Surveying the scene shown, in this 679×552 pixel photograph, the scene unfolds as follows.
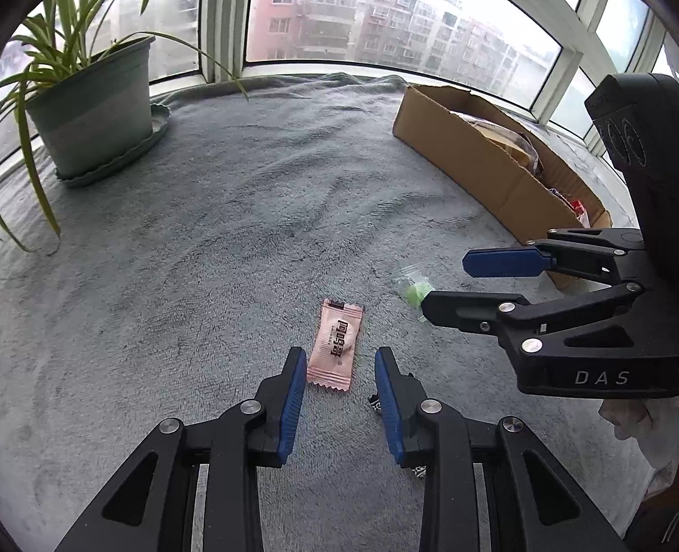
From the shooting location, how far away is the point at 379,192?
0.700ft

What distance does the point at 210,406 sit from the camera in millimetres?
110

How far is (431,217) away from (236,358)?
172 millimetres

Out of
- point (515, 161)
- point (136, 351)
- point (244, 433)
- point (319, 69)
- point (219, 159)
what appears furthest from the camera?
point (319, 69)

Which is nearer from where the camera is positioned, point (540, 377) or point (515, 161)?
point (540, 377)

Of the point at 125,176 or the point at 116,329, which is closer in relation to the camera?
the point at 116,329

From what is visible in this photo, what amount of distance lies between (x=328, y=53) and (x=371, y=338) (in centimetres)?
46.0

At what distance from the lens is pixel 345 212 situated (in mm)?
193

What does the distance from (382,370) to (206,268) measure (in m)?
0.115

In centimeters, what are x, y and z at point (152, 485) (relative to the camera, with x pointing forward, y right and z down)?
(3.9, -4.5, 4.9)

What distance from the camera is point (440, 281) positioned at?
0.572ft

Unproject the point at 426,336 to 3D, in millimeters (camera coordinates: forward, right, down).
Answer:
(150, 50, 34)

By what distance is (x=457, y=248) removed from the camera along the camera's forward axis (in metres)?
0.195

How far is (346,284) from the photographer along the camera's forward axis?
0.160 meters

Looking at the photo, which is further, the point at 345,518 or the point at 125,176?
the point at 125,176

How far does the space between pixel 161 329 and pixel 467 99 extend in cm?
43.8

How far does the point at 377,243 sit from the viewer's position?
0.597ft

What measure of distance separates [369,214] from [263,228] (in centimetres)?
7.3

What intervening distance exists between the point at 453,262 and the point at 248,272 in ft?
0.456

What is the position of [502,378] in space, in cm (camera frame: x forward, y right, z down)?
(14.2, 10.3, 6.4)

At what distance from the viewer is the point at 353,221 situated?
0.609 ft

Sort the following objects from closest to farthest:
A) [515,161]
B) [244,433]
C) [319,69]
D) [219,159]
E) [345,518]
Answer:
[244,433], [345,518], [515,161], [219,159], [319,69]

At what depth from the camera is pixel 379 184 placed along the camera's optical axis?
21.9 cm
